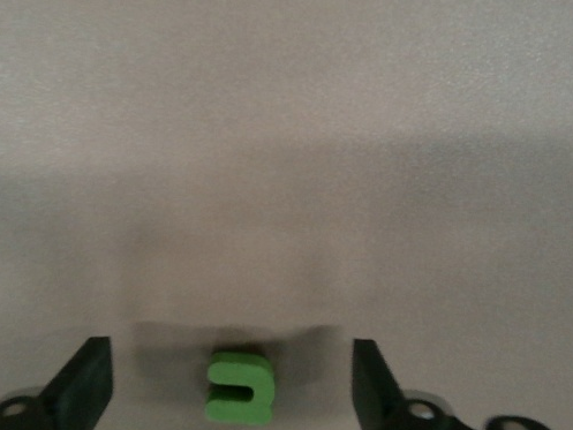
depth from camera for the small green letter @ <241, 377>
(Unit: metres)
~0.156 m
What's the sideways correction so the jaws line up with the small green letter @ <241, 377>, in metres?
0.004 m to the right
